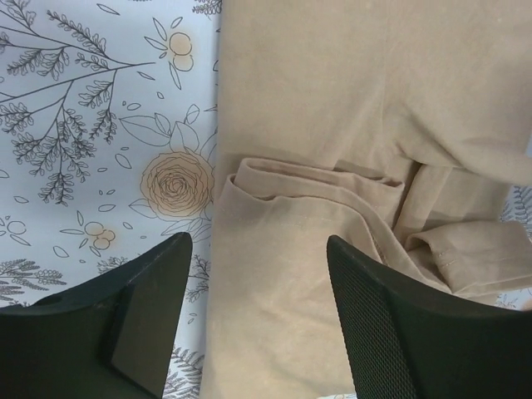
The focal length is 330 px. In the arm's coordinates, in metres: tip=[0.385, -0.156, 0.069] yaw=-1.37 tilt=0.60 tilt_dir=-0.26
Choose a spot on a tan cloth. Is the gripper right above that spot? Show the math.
Tan cloth: at (403, 95)
Where the gripper would land: (243, 222)
Gap right in the image ≈ 0.090 m
Gap up in the image ≈ 0.063 m
Image right, in the arm's axes = (cos(yaw), sin(yaw)) = (cos(-1.37), sin(-1.37)) = (0.199, -0.980)
Image up, in the arm's axes = (-sin(yaw), cos(yaw)) = (0.980, 0.199)
Move = gap right * image right + gap up * image up = 0.090 * (0.199, -0.980) + 0.063 * (0.980, 0.199) = (0.080, -0.076) m
Target = tip + move = (0.385, -0.156) + (0.080, -0.076) = (0.465, -0.232) m
Length of the move = sqrt(0.080^2 + (-0.076)^2) = 0.110 m
Lined up (within 0.02 m)? 0.110 >= 0.02, so no
